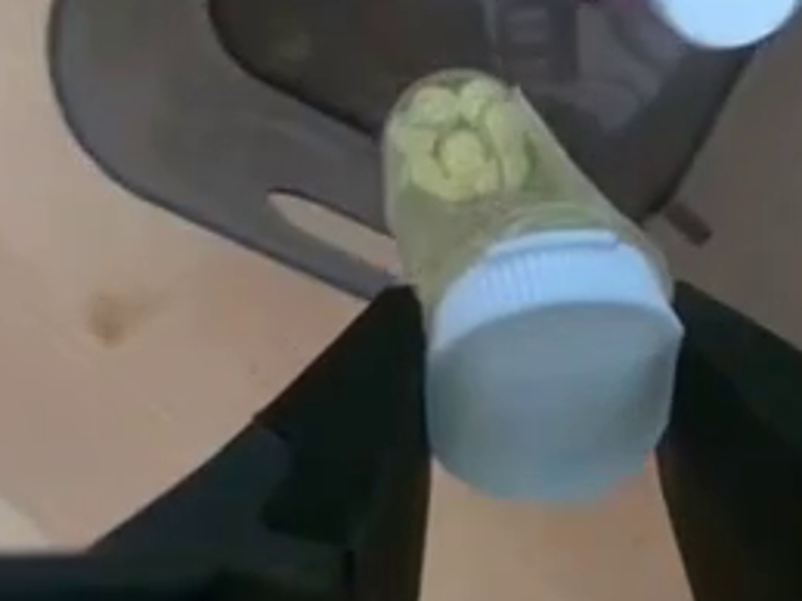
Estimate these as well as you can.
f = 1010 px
1. Say right or left: which way should the white cap at [552, 354] move to be centred horizontally in this photo?
left
2. Is the bottle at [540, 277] more than 1 centimetre wide from edge to edge? (Y/N)
Y
